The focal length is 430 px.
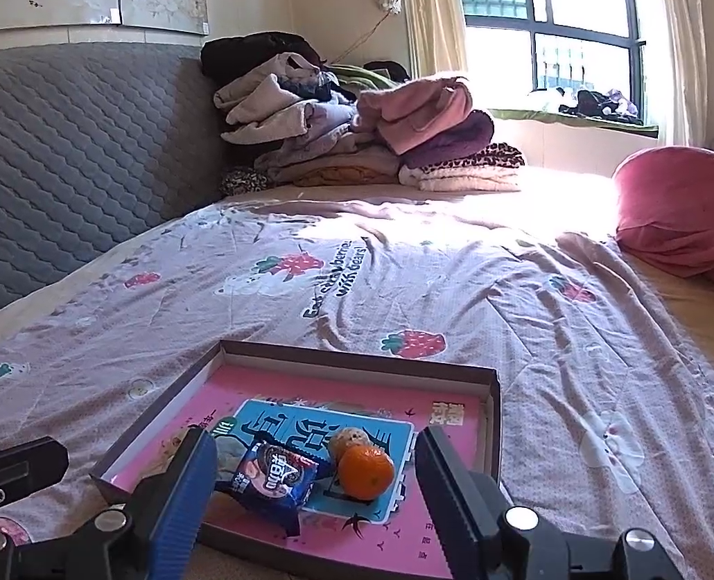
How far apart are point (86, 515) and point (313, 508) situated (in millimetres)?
193

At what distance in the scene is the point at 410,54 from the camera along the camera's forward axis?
2.434 meters

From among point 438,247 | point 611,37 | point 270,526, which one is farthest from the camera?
point 611,37

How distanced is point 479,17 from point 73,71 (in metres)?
3.058

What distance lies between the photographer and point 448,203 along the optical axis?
0.981 meters

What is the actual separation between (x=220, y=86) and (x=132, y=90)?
44.5cm

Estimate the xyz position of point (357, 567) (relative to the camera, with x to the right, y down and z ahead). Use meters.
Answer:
(0.003, 0.160, 0.209)

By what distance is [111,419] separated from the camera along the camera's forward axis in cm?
36.9

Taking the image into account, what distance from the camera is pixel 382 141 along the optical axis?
52.23 inches

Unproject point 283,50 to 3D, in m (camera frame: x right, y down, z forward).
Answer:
(-0.241, -0.856, 1.327)

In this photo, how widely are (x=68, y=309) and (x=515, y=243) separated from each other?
79.1cm

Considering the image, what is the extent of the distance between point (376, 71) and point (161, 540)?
8.997ft

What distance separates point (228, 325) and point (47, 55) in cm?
89.9

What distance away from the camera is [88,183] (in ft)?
2.864

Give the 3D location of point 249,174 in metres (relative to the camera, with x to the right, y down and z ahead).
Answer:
(-0.361, -0.398, 1.388)

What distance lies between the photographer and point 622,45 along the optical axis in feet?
8.231

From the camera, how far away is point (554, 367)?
430 millimetres

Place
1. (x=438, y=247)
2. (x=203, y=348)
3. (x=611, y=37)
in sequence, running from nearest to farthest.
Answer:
1. (x=203, y=348)
2. (x=438, y=247)
3. (x=611, y=37)

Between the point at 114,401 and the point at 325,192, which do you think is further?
the point at 325,192

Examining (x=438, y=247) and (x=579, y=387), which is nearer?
(x=579, y=387)

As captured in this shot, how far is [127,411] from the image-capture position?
38.3 centimetres

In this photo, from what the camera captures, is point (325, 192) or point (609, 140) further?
point (609, 140)

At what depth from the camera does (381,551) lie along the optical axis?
0.245 m
